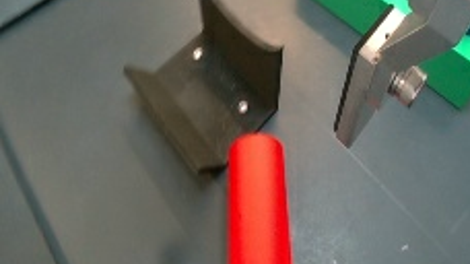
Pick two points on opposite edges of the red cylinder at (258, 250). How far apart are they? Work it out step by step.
Physical size ≈ 4.9 cm
Edges: (227, 250), (291, 250)
Apparent size = 291 − 227 = 64 px
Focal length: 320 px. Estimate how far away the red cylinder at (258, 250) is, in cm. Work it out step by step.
Distance = focal length × physical size ÷ apparent size = 320 × 4.9 ÷ 64 = 24.5 cm
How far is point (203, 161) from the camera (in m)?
0.29
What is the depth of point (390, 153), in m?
0.33
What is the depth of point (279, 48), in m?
0.29
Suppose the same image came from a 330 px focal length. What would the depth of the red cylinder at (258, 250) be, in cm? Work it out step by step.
Distance = focal length × physical size ÷ apparent size = 330 × 4.9 ÷ 64 = 25.3 cm
